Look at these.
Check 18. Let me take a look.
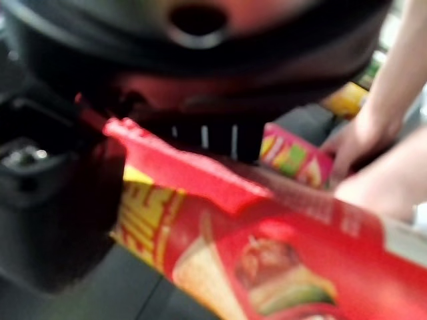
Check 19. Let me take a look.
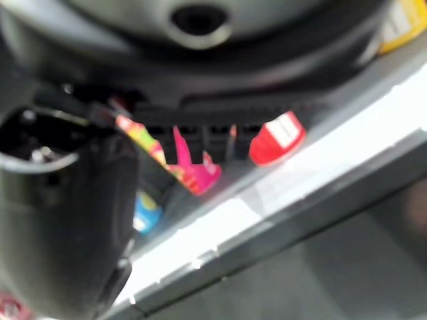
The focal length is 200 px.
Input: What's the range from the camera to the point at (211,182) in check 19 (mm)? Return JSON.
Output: {"value_mm": 284}
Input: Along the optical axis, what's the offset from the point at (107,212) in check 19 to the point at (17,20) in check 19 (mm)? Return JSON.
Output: {"value_mm": -26}
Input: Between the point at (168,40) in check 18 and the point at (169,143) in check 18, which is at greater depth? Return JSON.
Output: {"value": "point at (169,143) in check 18"}
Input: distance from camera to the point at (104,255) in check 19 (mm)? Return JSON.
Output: {"value_mm": 71}
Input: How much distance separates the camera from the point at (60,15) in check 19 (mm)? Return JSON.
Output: {"value_mm": 38}
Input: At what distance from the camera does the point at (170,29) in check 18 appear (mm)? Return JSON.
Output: {"value_mm": 44}
